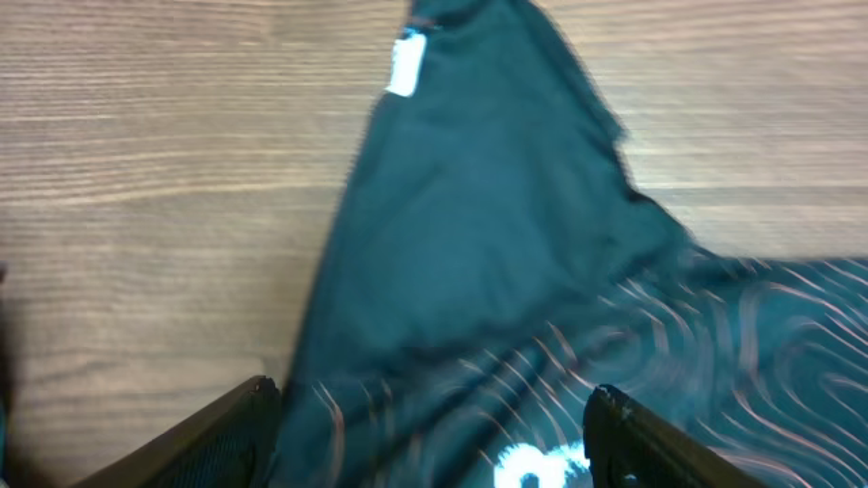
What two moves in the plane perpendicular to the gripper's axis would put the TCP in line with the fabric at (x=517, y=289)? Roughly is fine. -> Move 4cm to the right and 5cm down.
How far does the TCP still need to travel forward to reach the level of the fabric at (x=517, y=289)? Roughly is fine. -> Around 13cm forward.
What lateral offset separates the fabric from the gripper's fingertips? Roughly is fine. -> It's 4cm to the right.
